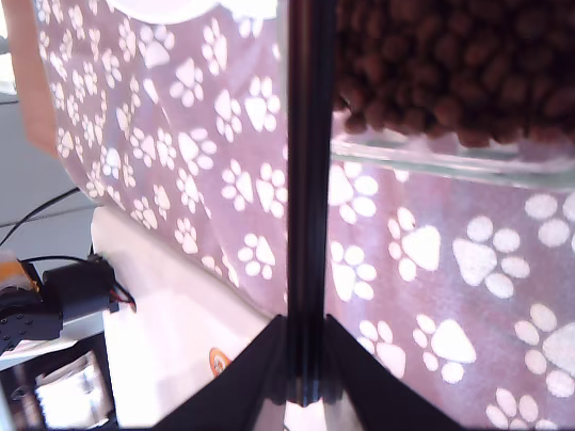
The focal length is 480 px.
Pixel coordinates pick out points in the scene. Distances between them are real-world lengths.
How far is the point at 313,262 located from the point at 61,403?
7.733 ft

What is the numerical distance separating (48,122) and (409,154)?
61.1 cm

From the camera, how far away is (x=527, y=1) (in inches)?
4.86

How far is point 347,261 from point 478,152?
0.439 feet

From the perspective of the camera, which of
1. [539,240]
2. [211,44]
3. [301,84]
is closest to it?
[301,84]

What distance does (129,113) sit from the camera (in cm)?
43.3

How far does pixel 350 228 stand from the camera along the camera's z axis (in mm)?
249

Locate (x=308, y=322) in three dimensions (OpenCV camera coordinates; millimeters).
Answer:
(5, 24, 107)

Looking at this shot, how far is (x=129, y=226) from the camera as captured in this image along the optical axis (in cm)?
48.8

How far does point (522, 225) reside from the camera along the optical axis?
181 millimetres

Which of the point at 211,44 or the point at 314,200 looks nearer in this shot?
the point at 314,200

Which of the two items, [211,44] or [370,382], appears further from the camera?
[211,44]

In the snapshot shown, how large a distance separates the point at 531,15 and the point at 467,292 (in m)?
0.119

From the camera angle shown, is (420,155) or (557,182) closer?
(557,182)

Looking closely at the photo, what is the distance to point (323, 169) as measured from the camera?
95 millimetres

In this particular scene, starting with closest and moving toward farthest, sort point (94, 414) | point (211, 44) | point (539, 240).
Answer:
1. point (539, 240)
2. point (211, 44)
3. point (94, 414)

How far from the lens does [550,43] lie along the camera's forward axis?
122mm

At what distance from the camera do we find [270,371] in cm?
9.6

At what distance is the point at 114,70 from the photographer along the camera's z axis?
43.5 centimetres

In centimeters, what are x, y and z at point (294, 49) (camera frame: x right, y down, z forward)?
(0.1, -3.0, 8.8)

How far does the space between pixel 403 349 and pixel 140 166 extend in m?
0.297

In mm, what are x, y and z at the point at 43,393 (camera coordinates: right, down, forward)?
(-1025, 746, 2039)

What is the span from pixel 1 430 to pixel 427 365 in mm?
2226
